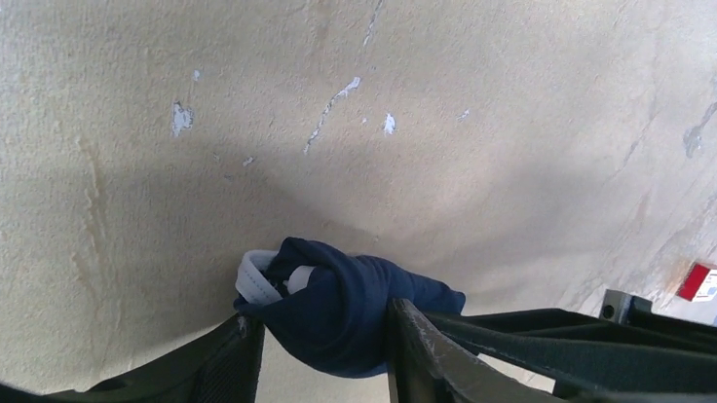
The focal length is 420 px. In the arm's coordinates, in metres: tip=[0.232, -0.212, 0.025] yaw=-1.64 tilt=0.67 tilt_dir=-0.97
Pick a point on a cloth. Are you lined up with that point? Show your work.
Cloth: at (322, 320)
Spot straight below the gripper: (334, 308)
Gap right in the image ~ -0.011 m
Gap up in the image ~ 0.006 m, after correcting for the viewing angle (in raw pixels, the point is below the landing spot)
Image right, in the arm's axes = (cos(yaw), sin(yaw)) = (cos(-1.64), sin(-1.64)) = (-0.069, -0.998)
Image up, in the arm's axes = (-sin(yaw), cos(yaw)) = (0.998, -0.069)
Move = gap right * image right + gap up * image up = -0.011 * (-0.069, -0.998) + 0.006 * (0.998, -0.069) = (0.007, 0.011) m
New position = tip + move = (0.232, -0.212) + (0.007, 0.011) = (0.239, -0.201) m
Length of the move = sqrt(0.007**2 + 0.011**2) = 0.013 m
Lined up (within 0.02 m)? 0.013 < 0.02, so yes
